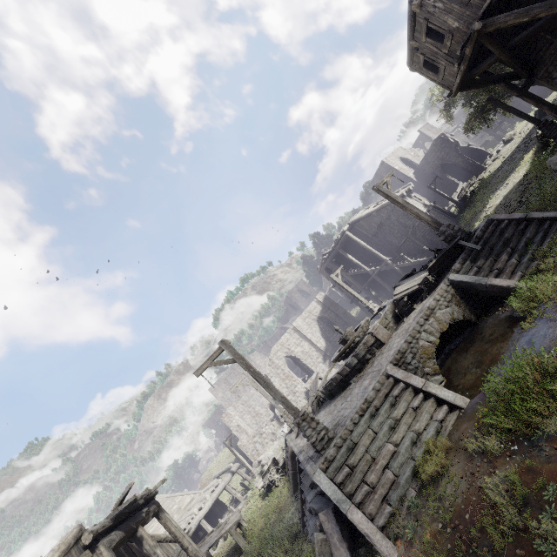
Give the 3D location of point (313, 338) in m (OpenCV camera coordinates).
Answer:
(4.48, 7.57, 35.38)

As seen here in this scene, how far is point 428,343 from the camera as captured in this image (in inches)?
362

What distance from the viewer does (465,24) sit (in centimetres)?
1087

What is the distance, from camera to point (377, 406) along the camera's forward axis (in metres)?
8.20

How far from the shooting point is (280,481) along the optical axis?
18.4m

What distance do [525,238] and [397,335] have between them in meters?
5.58

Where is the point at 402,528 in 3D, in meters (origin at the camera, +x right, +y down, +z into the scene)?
(2.62, 5.29, 5.89)

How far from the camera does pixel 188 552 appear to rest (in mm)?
11742

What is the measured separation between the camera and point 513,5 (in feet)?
37.6

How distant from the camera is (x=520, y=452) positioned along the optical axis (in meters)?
4.73

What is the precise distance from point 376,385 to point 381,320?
447 cm

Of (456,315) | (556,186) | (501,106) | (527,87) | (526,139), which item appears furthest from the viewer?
(526,139)

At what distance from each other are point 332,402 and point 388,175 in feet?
36.6

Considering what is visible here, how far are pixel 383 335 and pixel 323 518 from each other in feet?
23.2

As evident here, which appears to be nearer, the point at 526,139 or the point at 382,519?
the point at 382,519

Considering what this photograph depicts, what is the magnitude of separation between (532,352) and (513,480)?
3.07 metres

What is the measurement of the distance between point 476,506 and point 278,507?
13.4 m

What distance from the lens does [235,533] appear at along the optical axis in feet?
45.7

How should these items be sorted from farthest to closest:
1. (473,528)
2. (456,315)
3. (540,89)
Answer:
(540,89) > (456,315) > (473,528)

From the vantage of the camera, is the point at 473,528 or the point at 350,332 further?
the point at 350,332

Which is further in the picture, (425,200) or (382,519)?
(425,200)

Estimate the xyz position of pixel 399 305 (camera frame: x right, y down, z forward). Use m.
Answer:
(5.51, 1.21, 12.73)

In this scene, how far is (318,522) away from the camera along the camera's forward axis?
7480mm
